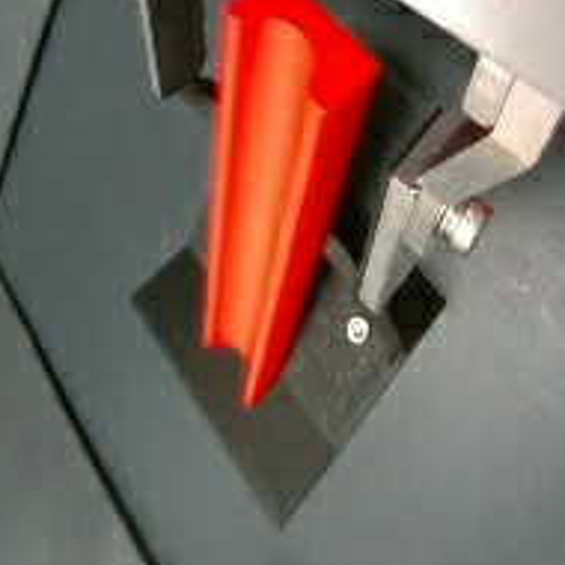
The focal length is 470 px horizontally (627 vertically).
Is pixel (105, 444) at a shallower depth than pixel (444, 254)?
(1) Yes
(2) No
(2)
How far into the scene is pixel (224, 495), counting from the camera?
(1) 59.9 cm
(2) 127.5 cm
(3) 28.1 cm
(4) 271.5 cm
(3)
Pixel (283, 141) is less than 9.7 cm from camera, true?
(1) No
(2) Yes
(1)
